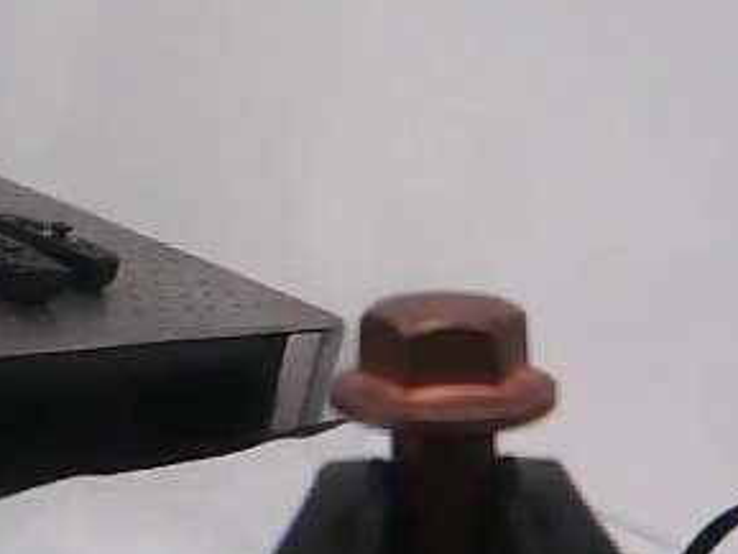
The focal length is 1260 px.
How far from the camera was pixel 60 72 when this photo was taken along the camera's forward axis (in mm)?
1084

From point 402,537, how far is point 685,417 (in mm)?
719

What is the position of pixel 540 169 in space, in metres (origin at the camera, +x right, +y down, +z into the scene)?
(0.116, -0.072, 0.843)

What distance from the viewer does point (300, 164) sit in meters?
0.95

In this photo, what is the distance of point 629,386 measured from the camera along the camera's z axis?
0.81m

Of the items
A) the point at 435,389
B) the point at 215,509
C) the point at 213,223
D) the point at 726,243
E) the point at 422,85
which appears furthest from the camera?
the point at 213,223

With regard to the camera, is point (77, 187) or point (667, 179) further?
point (77, 187)

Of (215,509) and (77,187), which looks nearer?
(215,509)

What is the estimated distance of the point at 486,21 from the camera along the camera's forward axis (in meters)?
0.86

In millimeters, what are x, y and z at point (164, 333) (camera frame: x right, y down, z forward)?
(-123, 33, 768)

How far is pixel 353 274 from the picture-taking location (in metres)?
0.93

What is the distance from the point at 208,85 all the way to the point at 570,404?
38.6 centimetres

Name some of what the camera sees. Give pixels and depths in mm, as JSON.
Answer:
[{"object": "half-hidden bolt", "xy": [443, 391], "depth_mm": 109}]

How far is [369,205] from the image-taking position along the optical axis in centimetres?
91.8

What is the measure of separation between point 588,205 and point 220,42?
0.34 metres

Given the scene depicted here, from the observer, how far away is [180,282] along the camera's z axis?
2.956 feet

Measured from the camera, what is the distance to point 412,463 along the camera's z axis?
0.11m

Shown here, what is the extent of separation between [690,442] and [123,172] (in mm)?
516
